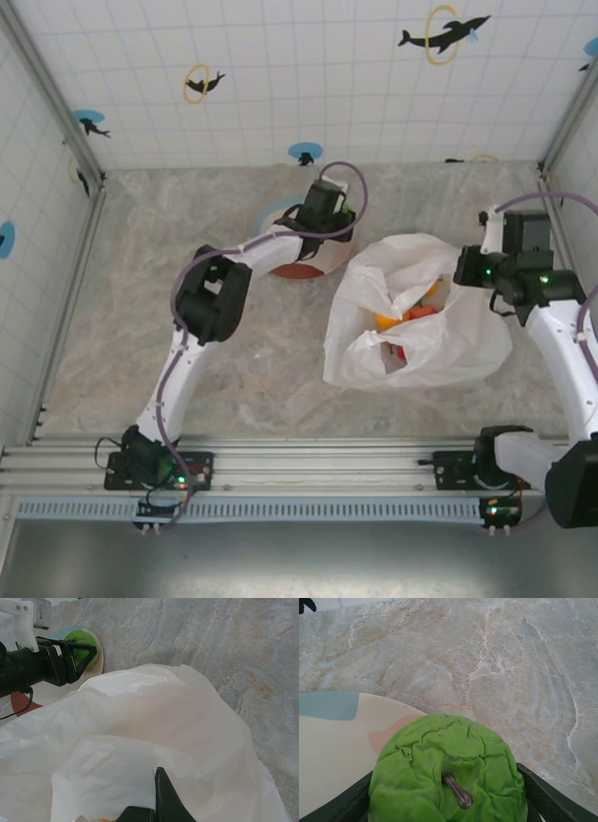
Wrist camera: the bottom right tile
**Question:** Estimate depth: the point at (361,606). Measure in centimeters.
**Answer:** 19.6 cm, roughly.

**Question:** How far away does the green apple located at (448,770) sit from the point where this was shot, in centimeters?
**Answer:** It's roughly 7.3 cm from the lens.

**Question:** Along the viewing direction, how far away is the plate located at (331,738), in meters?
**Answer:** Around 0.126 m.

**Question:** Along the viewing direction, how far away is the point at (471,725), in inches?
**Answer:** Approximately 3.4 in.

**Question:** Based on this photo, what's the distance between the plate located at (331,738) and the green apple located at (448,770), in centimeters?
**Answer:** Best guess: 9.7 cm.

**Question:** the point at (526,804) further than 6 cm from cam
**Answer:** Yes

